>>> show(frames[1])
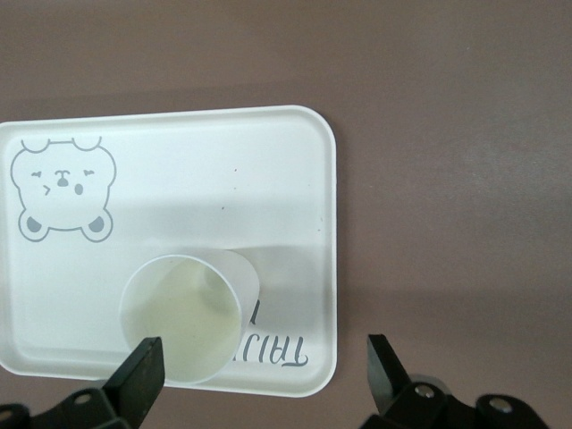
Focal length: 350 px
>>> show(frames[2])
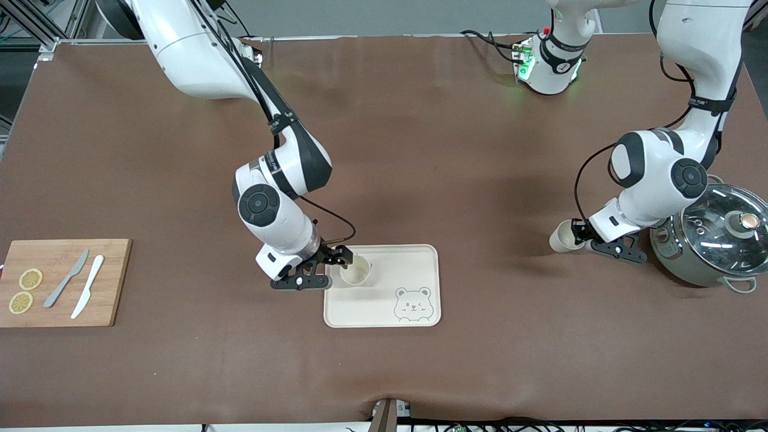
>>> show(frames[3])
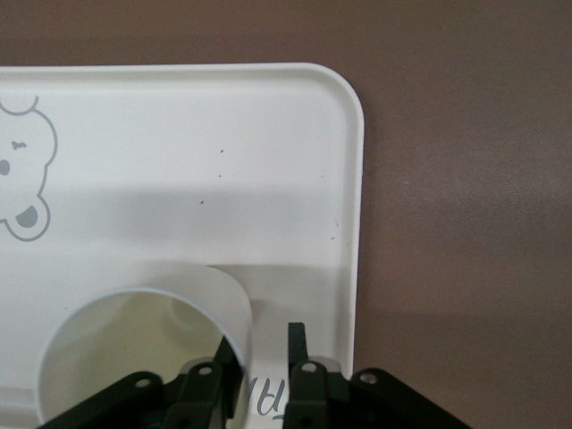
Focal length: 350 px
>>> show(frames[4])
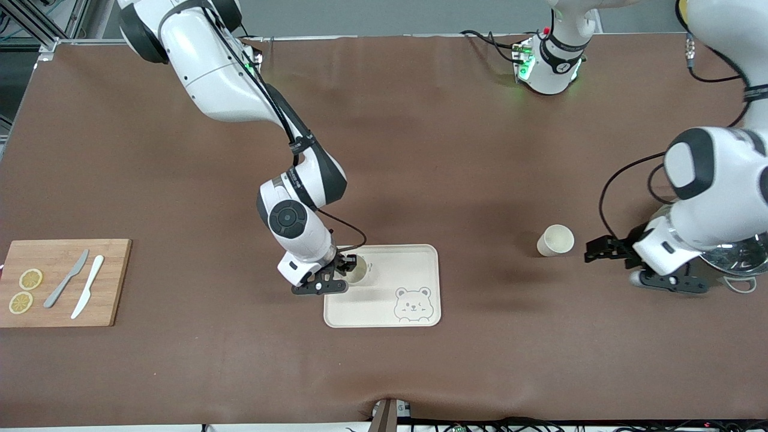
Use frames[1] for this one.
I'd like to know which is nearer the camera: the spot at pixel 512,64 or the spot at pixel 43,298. spot at pixel 512,64
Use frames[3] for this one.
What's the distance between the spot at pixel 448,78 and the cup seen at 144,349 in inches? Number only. 8.5
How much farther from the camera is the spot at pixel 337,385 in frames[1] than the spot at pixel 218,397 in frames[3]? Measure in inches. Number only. 6.6
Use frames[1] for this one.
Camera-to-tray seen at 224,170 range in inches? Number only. 10.8
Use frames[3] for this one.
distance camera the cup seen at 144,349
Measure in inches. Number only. 7.0
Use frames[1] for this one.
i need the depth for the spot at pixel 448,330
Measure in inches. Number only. 10.1
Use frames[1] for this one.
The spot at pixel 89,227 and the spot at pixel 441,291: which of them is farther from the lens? spot at pixel 89,227
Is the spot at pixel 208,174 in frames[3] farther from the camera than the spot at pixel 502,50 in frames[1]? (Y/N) N
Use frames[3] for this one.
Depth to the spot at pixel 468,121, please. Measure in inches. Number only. 7.3
